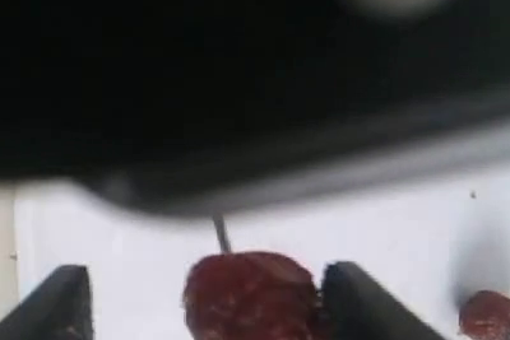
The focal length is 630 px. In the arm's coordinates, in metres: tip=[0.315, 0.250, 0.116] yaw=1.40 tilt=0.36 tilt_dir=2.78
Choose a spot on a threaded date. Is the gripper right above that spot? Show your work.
Threaded date: at (254, 315)
Where the gripper would land: (206, 302)
Error right in the picture ≈ 0.008 m
Error up in the picture ≈ -0.002 m
Picture right, in the arm's axes = (cos(yaw), sin(yaw)) = (cos(1.40), sin(1.40)) = (0.170, 0.985)
Picture up, in the arm's axes = (-sin(yaw), cos(yaw)) = (-0.985, 0.170)
Move = error right × picture right + error up × picture up = 0.008 × (0.170, 0.985) + (-0.002) × (-0.985, 0.170) = (0.003, 0.008) m
Target = tip + move = (0.315, 0.250) + (0.003, 0.008) = (0.318, 0.258) m
Length of the move = √(0.003² + 0.008²) = 0.009 m
Lined up (within 0.02 m)? 0.009 < 0.02, so yes
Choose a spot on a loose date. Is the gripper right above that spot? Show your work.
Loose date: at (499, 320)
Where the gripper would land: (206, 302)
Error right in the picture ≈ 0.124 m
Error up in the picture ≈ -0.035 m
Picture right, in the arm's axes = (cos(yaw), sin(yaw)) = (cos(1.40), sin(1.40)) = (0.170, 0.985)
Picture up, in the arm's axes = (-sin(yaw), cos(yaw)) = (-0.985, 0.170)
Move = error right × picture right + error up × picture up = 0.124 × (0.170, 0.985) + (-0.035) × (-0.985, 0.170) = (0.056, 0.116) m
Target = tip + move = (0.315, 0.250) + (0.056, 0.116) = (0.371, 0.366) m
Length of the move = √(0.056² + 0.116²) = 0.129 m
Lined up (within 0.02 m)? 0.129 ≥ 0.02, so no
